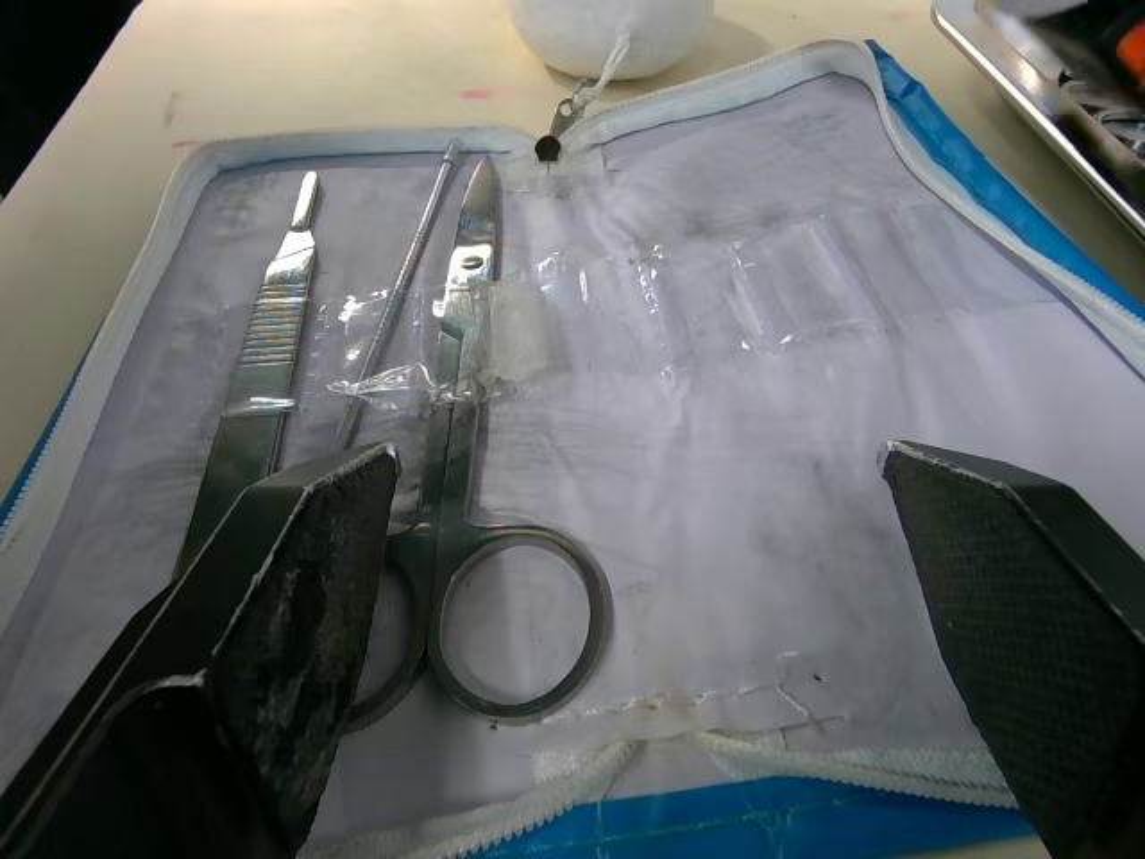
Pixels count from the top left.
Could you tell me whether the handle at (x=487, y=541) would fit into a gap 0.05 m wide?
Yes
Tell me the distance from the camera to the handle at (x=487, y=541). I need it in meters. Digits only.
0.102
